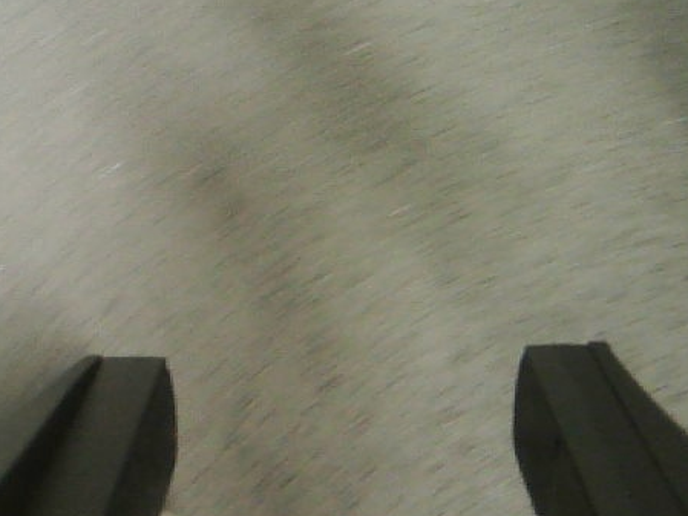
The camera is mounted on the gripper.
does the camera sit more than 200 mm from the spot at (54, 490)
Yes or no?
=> no
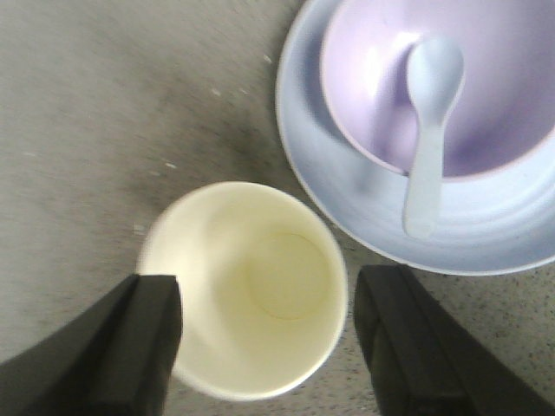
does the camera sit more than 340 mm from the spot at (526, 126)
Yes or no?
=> no
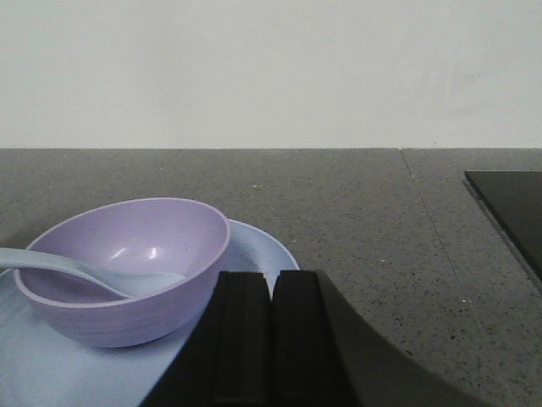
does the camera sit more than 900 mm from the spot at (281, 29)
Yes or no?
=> no
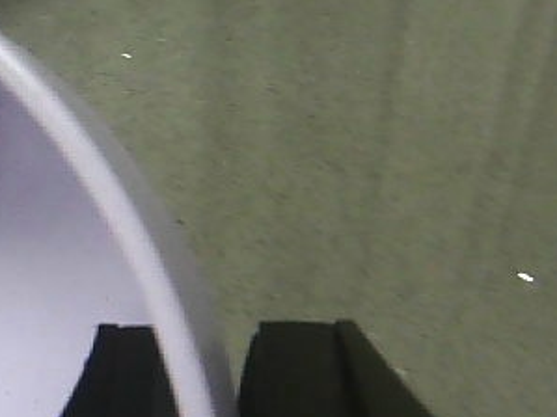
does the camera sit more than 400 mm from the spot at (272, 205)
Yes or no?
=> yes
